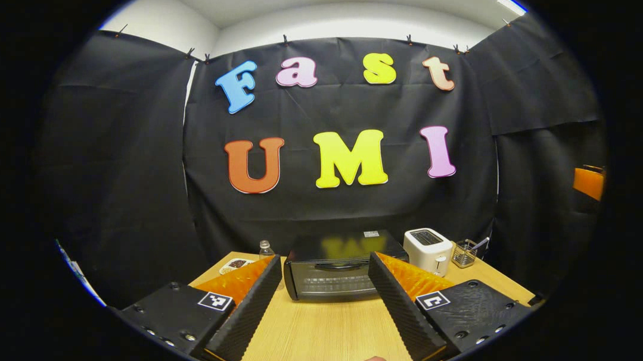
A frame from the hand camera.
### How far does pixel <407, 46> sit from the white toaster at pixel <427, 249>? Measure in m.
Roughly 1.29 metres.

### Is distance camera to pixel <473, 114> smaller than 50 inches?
Yes.

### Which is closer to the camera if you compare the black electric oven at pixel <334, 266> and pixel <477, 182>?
The black electric oven at pixel <334, 266>.

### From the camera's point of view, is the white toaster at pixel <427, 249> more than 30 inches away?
No.

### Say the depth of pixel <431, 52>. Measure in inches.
Roughly 31 inches.

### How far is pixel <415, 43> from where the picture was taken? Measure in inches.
Roughly 32 inches.

